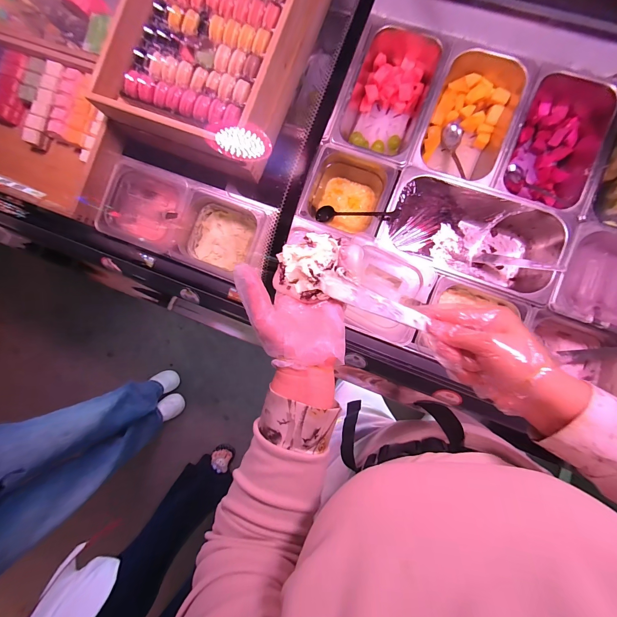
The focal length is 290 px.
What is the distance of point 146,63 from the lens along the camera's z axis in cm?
51.9

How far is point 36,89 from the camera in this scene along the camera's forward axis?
621 millimetres

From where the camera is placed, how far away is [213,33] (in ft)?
1.638

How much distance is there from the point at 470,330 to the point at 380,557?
0.204 m

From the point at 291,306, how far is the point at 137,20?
620 mm

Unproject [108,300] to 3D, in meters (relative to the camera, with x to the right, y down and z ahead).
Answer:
(-0.978, -0.041, 1.421)

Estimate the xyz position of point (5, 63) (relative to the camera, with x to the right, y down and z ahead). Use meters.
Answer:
(-0.670, -0.542, 0.639)

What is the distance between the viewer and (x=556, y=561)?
0.622 feet

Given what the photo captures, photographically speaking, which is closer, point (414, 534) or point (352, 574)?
point (352, 574)

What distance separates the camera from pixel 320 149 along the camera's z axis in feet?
1.902

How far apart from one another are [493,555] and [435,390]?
0.363 meters

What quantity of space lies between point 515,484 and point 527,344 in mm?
123

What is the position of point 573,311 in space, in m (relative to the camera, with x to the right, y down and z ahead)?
(0.481, 0.006, 0.531)

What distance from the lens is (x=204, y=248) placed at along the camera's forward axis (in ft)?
2.178

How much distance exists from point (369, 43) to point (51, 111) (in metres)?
0.675

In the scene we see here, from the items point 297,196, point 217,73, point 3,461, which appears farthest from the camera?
point 3,461

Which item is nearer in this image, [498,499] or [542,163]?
[498,499]

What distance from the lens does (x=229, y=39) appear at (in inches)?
19.65

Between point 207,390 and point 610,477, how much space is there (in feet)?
4.875

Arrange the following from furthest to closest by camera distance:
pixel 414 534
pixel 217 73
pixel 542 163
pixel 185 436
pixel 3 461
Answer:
1. pixel 185 436
2. pixel 3 461
3. pixel 542 163
4. pixel 217 73
5. pixel 414 534

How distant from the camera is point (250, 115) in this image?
487 mm

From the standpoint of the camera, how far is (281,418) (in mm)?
304

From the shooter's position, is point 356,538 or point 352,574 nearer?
point 352,574
